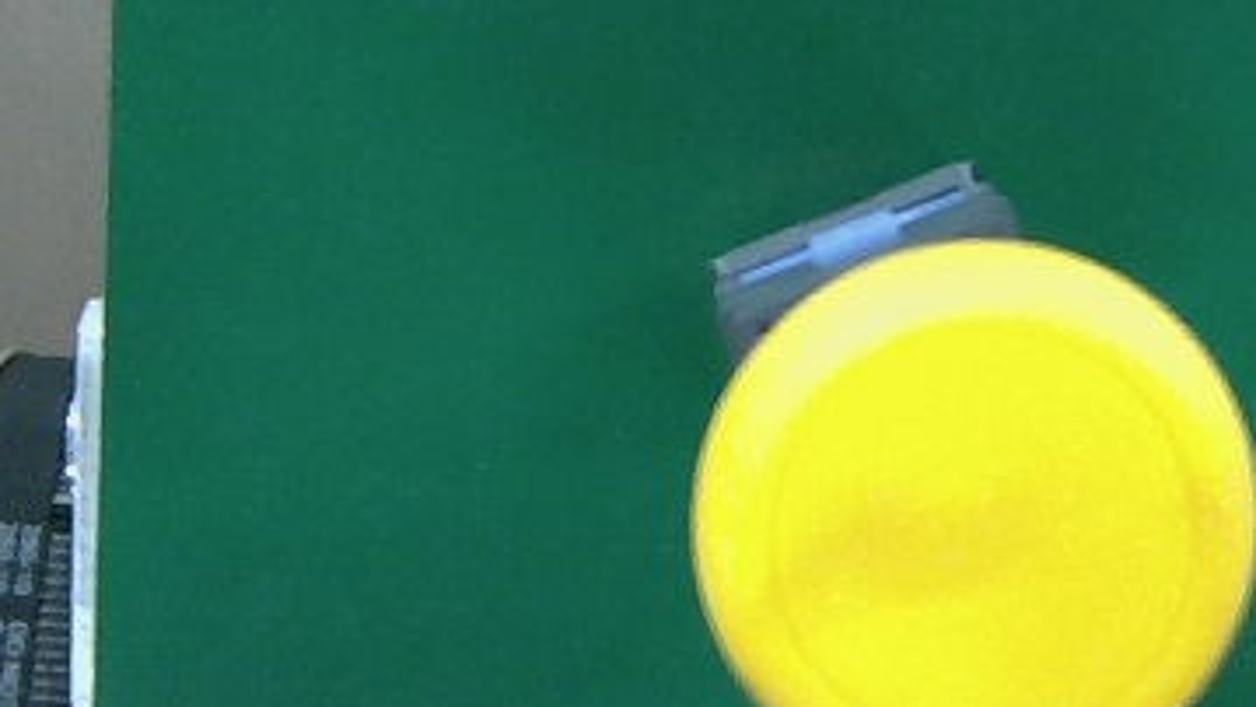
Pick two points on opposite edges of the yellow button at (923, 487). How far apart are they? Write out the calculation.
True size ≈ 5.0 cm
Endpoints: (736, 370), (1217, 671)
Apparent size = √((1217 − 736)² + (671 − 370)²) = 567 px
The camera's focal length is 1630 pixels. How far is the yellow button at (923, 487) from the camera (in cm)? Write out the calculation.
Distance = focal length × true size / apparent size = 1630 × 5.0 / 567 = 14.4 cm
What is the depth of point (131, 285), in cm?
17.4
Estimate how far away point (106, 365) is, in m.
0.175
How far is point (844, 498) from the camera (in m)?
0.139
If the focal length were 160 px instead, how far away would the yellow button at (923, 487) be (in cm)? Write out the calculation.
Distance = focal length × true size / apparent size = 160 × 5.0 / 567 = 1.4 cm
